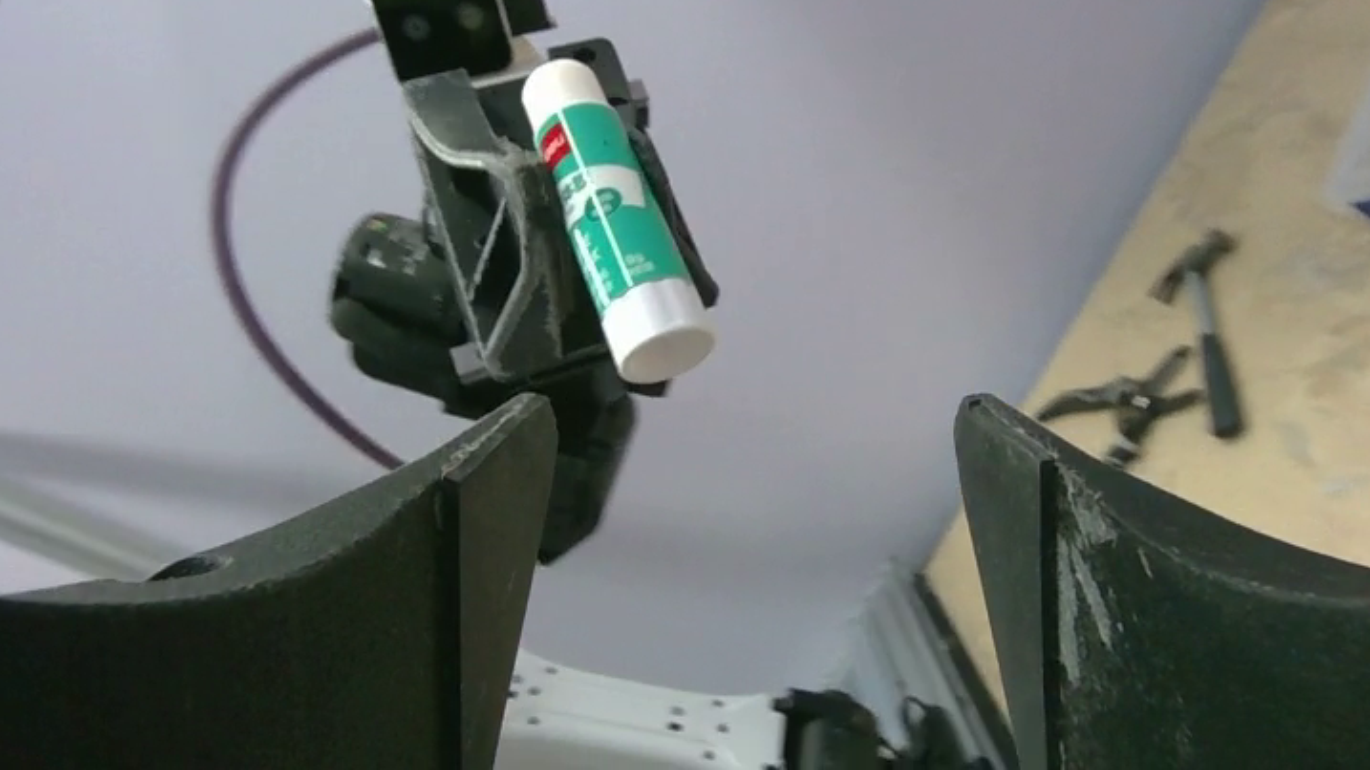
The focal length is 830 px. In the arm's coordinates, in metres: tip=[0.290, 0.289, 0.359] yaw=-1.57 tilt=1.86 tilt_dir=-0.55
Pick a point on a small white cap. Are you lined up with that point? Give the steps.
Small white cap: pixel (656, 320)
Where the gripper would land if lowered straight down: below the image
Gap right in the image ≈ 0.012 m
Gap up in the image ≈ 0.013 m
Image right, in the arm's axes = (cos(yaw), sin(yaw)) = (cos(-1.57), sin(-1.57)) = (0.001, -1.000)
Image up, in the arm's axes = (-sin(yaw), cos(yaw)) = (1.000, 0.001)
Move = gap right × image right + gap up × image up = 0.012 × (0.001, -1.000) + 0.013 × (1.000, 0.001) = (0.013, -0.012) m
New position = tip + move = (0.290, 0.289) + (0.013, -0.012) = (0.303, 0.277) m
Length of the move = √(0.013² + (-0.012)²) = 0.018 m
Lined up (within 0.02 m)? 0.018 < 0.02, so yes
